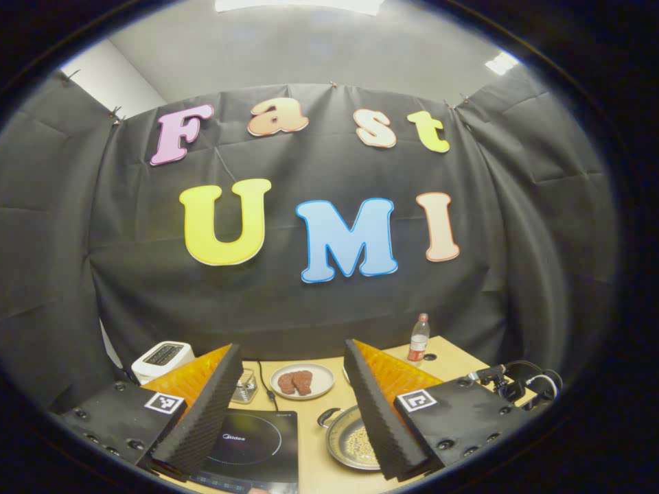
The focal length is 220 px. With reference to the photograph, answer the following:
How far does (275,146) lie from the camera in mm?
817

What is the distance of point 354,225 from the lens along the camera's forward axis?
84.9 cm

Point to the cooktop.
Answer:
(254,447)

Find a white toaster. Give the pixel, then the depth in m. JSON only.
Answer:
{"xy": [162, 357], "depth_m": 0.443}

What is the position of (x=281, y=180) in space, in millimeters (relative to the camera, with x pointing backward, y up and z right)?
(-811, 297, -182)

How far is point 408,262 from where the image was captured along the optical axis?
87.8 cm

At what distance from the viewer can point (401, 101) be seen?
96.0 cm

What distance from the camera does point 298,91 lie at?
33.95 inches

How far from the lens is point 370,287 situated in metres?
0.846

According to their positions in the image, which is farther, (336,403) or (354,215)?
(354,215)

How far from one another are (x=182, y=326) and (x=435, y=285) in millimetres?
1096

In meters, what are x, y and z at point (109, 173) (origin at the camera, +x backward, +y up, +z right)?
(-0.615, 0.449, -1.076)

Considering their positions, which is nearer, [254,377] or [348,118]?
[254,377]

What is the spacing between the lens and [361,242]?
85.0 cm

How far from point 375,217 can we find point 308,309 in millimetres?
484

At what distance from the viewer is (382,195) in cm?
88.4

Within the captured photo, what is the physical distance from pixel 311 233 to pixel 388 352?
2.124 ft

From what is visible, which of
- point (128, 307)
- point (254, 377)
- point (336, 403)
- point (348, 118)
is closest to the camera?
point (336, 403)

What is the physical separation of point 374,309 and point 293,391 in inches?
18.49
